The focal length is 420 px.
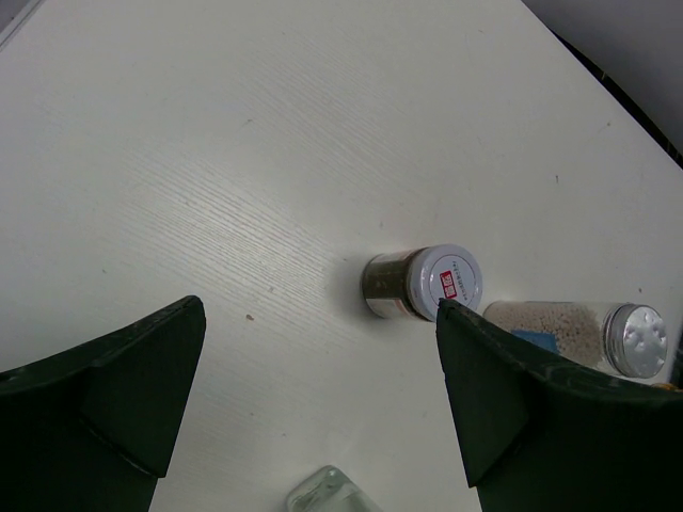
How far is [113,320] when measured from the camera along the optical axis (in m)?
0.310

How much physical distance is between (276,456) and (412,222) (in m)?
0.250

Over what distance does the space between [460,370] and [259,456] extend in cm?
27.8

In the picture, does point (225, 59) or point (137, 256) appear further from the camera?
point (225, 59)

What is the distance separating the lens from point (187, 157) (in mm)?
340

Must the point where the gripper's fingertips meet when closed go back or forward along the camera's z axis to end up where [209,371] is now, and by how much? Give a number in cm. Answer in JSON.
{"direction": "forward", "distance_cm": 18.5}

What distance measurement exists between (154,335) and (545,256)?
0.488 meters

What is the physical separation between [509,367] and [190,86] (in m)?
0.345

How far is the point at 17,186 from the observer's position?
29.2 cm

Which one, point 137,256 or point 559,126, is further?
point 559,126

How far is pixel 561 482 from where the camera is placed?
0.226 feet

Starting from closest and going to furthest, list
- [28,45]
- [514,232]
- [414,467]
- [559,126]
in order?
[28,45]
[414,467]
[514,232]
[559,126]

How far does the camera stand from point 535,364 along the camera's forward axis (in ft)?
0.278

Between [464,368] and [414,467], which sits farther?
[414,467]

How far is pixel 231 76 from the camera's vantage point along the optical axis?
0.359 metres

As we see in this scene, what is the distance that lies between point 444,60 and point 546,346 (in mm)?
315

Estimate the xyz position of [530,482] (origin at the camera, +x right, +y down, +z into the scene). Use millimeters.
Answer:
(37, 42, 78)

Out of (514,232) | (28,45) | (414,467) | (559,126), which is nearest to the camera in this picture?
(28,45)

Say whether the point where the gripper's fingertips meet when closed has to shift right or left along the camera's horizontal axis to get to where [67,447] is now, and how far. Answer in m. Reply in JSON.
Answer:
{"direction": "left", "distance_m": 0.043}

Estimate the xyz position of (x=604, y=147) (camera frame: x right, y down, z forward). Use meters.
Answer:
(0.362, -0.150, 0.554)

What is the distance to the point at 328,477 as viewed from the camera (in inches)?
14.29

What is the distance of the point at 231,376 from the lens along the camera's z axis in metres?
0.340

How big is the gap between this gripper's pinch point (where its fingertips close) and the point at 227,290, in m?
0.212

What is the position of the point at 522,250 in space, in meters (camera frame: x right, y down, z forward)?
(0.217, -0.011, 0.480)

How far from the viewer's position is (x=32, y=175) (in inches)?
11.67

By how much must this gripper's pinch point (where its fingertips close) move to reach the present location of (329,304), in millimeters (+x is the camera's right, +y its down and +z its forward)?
(2, 23, 230)

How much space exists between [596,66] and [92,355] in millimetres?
718
